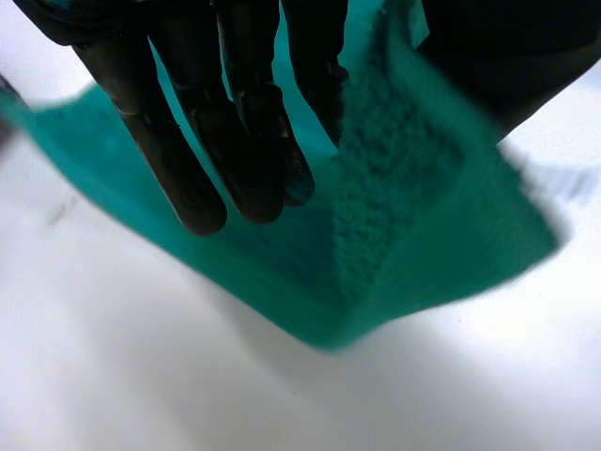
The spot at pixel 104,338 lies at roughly 230mm from the camera.
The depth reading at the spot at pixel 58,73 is 325mm.
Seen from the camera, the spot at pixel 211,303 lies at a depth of 234mm.
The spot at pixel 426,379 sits 211mm from the camera.
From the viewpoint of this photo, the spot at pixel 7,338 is 232mm away.
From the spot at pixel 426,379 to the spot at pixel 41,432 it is 225mm.
